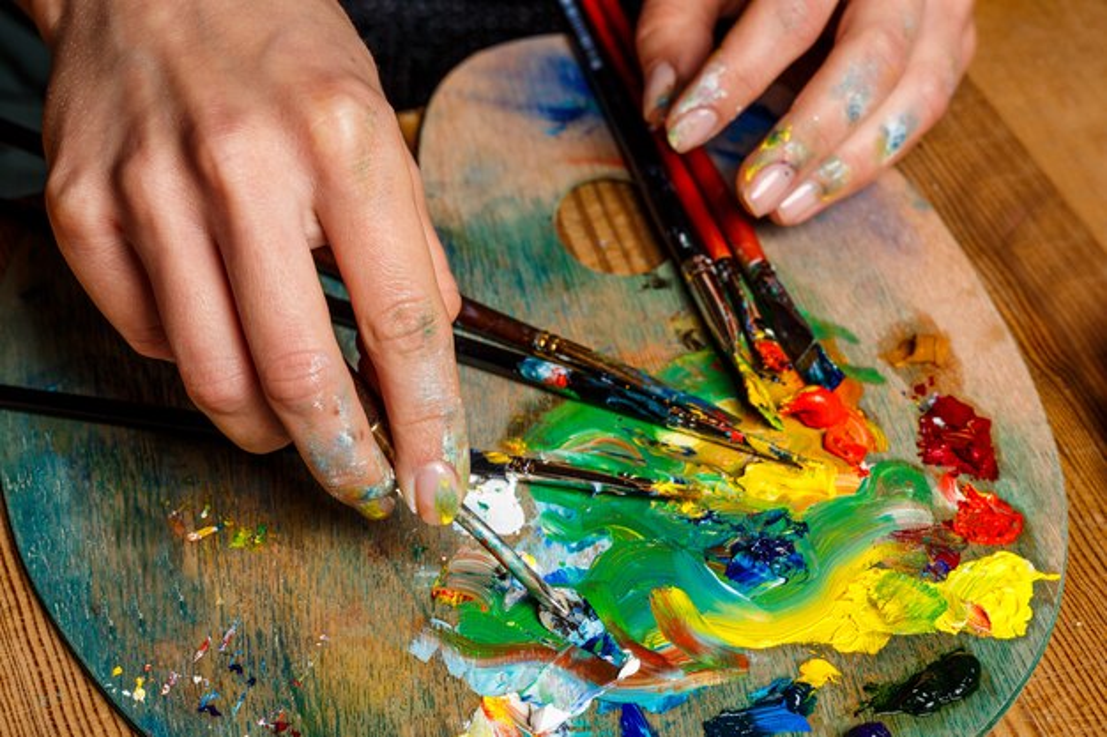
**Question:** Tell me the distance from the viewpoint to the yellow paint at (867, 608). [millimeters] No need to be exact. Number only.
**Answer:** 403

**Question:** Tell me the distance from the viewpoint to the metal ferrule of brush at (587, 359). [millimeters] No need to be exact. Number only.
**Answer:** 444

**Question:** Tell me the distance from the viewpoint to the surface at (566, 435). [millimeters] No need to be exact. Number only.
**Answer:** 433

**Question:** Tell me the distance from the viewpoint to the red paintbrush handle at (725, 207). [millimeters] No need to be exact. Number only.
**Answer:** 480

